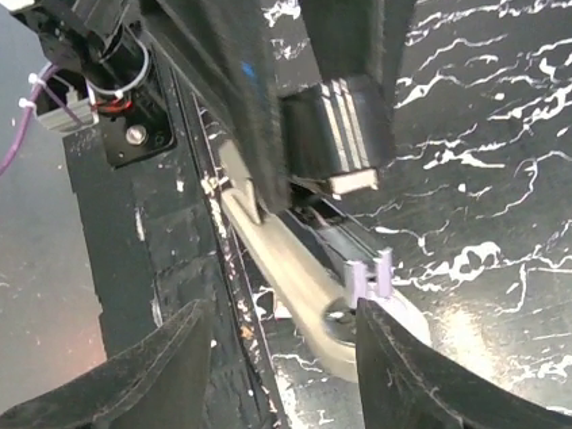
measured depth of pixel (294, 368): 42.3 cm
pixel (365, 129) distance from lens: 13.9 cm
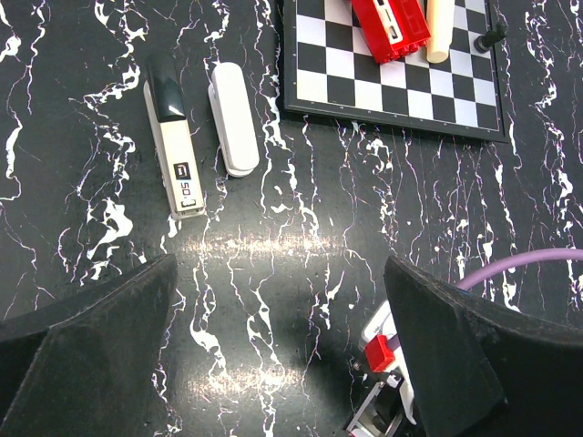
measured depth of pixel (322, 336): 37.7 cm
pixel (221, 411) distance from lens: 33.5 cm
